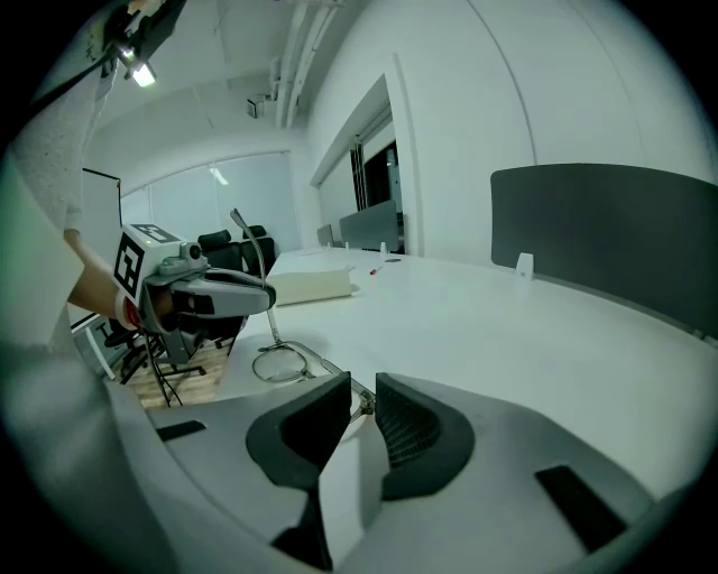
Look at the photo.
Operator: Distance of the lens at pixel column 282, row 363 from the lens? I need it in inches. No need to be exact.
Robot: The depth of the lens at pixel column 282, row 363 is 7 in.
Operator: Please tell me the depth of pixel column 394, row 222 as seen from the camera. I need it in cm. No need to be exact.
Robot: Pixel column 394, row 222 lies at roughly 76 cm from the camera.
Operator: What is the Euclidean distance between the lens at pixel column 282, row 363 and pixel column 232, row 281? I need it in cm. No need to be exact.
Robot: The estimated distance from pixel column 232, row 281 to the lens at pixel column 282, row 363 is 12 cm.
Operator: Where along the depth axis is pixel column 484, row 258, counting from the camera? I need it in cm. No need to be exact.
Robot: Pixel column 484, row 258 lies at roughly 51 cm from the camera.
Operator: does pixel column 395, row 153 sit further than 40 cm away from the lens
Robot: Yes.
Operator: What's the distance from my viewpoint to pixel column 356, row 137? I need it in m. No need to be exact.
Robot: Pixel column 356, row 137 sits 1.24 m from the camera.
